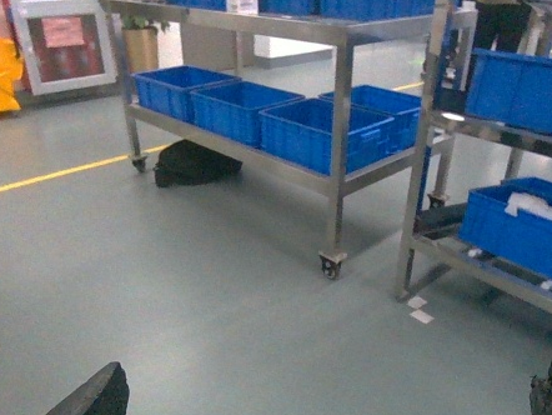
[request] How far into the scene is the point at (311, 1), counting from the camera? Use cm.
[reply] 193 cm
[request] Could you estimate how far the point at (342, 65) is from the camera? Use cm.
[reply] 155 cm
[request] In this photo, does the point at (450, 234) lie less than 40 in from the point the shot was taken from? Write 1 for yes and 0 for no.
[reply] 0
